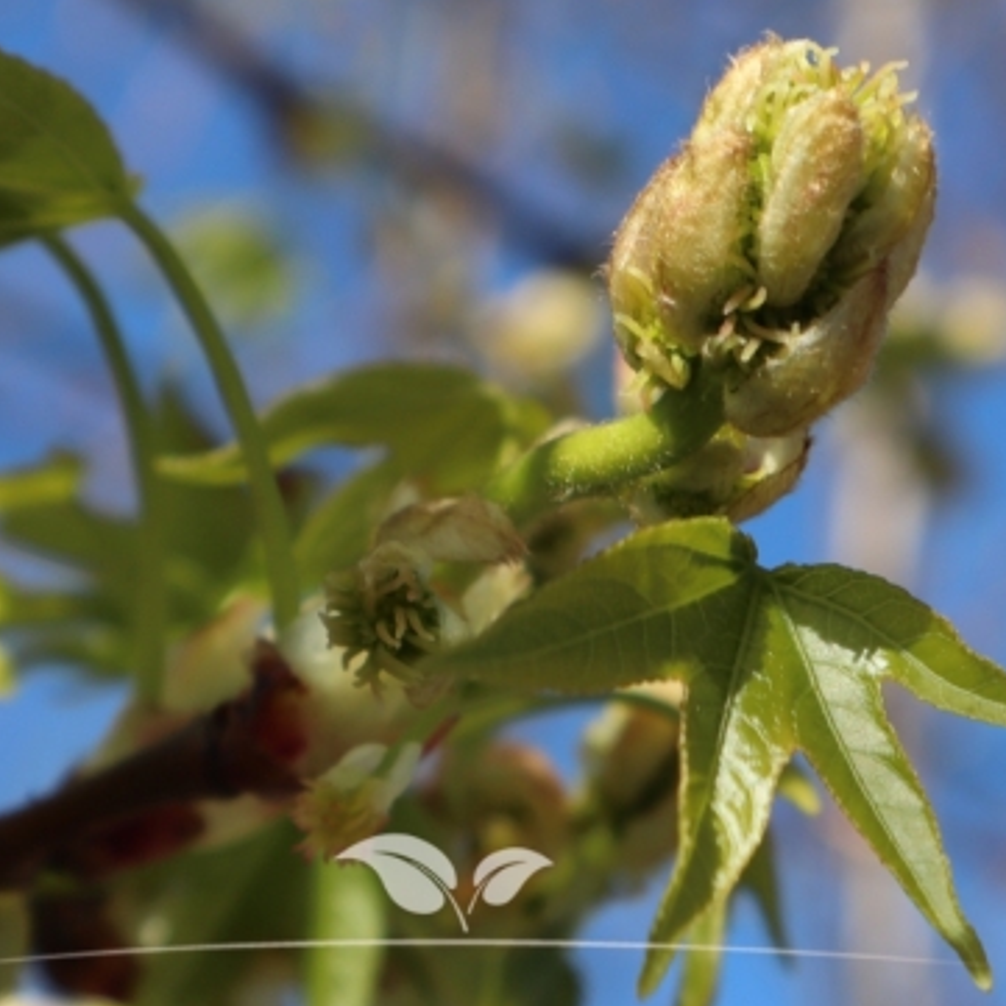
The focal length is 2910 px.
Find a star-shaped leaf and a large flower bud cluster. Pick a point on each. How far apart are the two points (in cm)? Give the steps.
Star-shaped leaf: pixel (770, 698), depth ≈ 13.9 cm
Large flower bud cluster: pixel (778, 235), depth ≈ 13.7 cm
Difference in the image plane ≈ 2.2 cm
Depth difference = 13.9 - 13.7 = 0.2 cm
Straight-line distance = √(difference in the image plane² + depth difference²) = √(2.2² + 0.2²) = 2.2 cm
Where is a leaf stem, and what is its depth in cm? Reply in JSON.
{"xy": [143, 475], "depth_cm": 17.3}
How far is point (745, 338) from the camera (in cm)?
13.9
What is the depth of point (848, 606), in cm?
14.1
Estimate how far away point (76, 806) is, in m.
0.165
